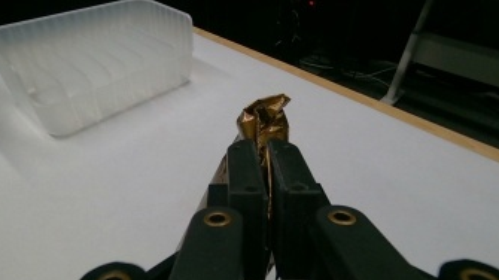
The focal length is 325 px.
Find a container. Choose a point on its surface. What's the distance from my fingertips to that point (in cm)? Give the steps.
Where the fingertips would meet: pixel (259, 161), depth: about 11.2 cm
Container: pixel (91, 57), depth: about 48.2 cm
Forward = object depth - fingertip depth = 48.2 - 11.2 = 37.0 cm
Right of the fingertips: about -22.1 cm
Down from the fingertips: about -13.4 cm
Straight-line distance = sqrt(forward^2 + right^2 + down^2) = sqrt(37.0^2 + (-22.1)^2 + (-13.4)^2) = 45.1 cm
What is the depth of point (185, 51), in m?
0.45
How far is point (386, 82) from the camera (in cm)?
189.1
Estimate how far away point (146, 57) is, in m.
0.52
